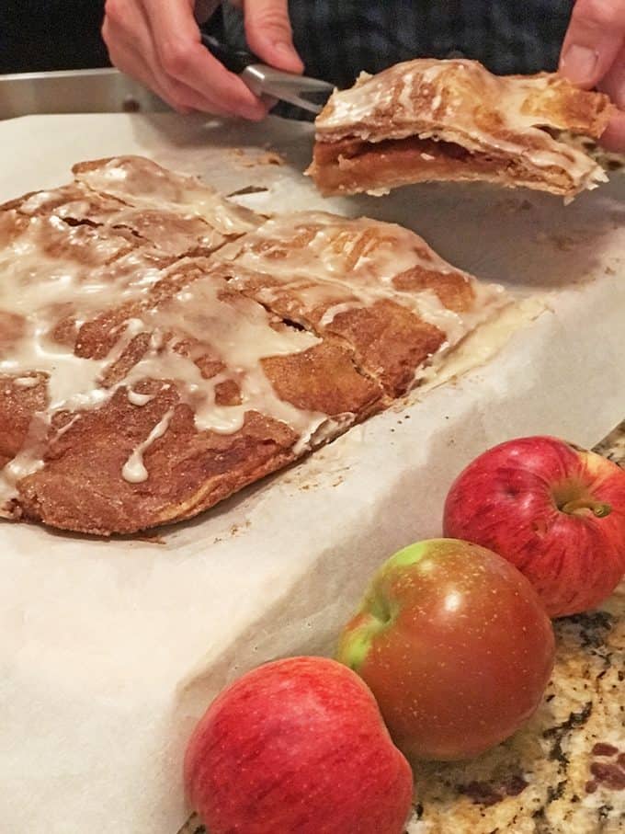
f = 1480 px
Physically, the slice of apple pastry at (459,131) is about 12.7 cm in length.
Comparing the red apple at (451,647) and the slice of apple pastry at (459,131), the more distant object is the slice of apple pastry.
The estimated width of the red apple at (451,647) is 7.0 cm.
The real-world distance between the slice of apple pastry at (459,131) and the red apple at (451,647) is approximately 26.3 cm.
